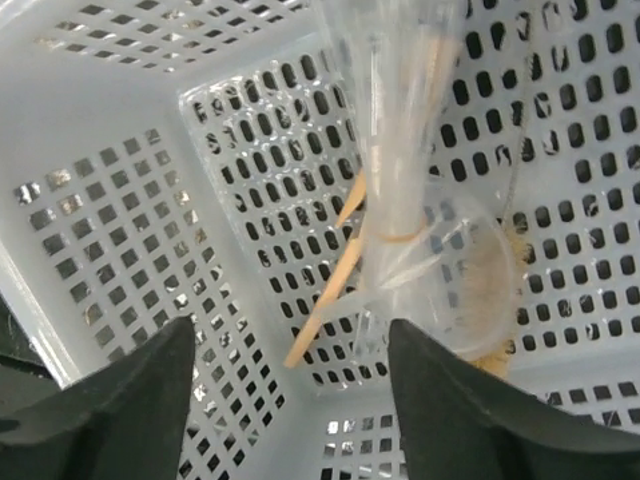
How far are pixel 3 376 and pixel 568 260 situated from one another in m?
0.375

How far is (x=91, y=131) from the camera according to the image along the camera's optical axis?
209 mm

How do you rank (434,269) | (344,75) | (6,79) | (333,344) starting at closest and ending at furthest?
1. (6,79)
2. (344,75)
3. (434,269)
4. (333,344)

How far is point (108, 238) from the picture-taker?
0.213 meters

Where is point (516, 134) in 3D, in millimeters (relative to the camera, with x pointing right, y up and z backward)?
(82, 44, -223)

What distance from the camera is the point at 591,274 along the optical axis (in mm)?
238

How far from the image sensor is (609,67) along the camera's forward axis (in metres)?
0.206

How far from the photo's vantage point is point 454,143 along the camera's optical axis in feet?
0.758

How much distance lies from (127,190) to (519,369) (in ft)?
0.678

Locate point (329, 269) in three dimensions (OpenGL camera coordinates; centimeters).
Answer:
(0.5, -1.5, -27.0)

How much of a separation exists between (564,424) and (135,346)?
183 millimetres

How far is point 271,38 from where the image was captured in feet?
0.716

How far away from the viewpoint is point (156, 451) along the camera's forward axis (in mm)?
102

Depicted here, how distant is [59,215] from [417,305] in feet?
0.514

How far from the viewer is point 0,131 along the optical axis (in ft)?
0.574

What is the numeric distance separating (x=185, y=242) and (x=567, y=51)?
181mm

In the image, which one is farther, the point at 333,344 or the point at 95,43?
the point at 333,344

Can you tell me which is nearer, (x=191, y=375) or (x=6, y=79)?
(x=191, y=375)

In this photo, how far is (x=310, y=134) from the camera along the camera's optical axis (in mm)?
242

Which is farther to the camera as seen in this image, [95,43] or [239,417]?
[239,417]

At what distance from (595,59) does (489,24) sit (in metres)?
0.042

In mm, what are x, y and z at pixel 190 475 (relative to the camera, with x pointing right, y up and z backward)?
(-58, -106, -228)

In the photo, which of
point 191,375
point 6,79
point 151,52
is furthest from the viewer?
point 151,52
